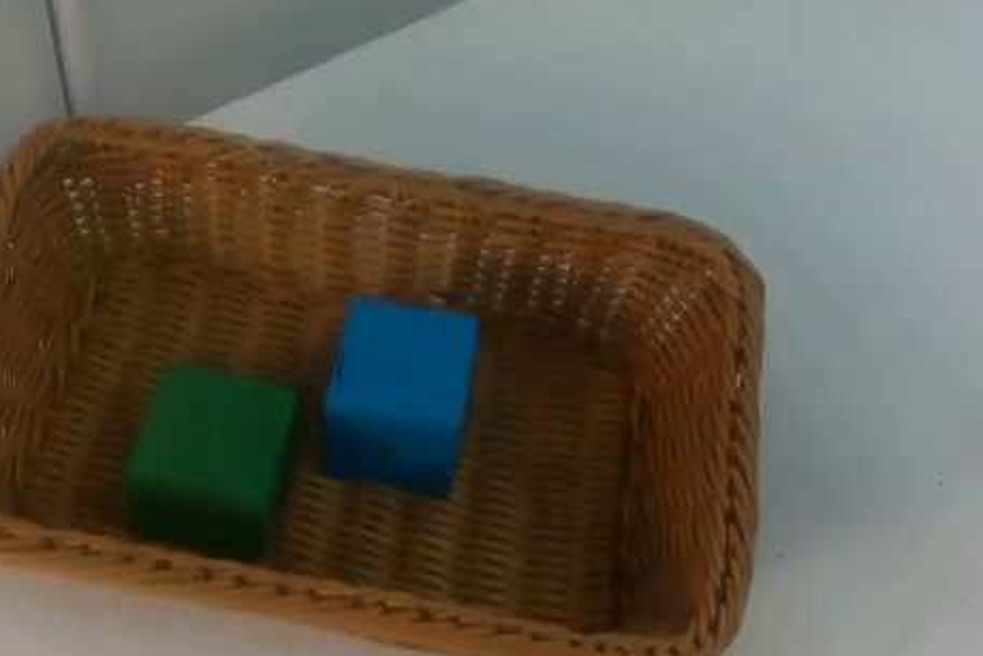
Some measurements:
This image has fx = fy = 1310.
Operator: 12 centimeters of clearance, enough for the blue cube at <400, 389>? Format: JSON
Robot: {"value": true}
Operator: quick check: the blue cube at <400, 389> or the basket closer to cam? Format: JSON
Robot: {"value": "blue cube"}
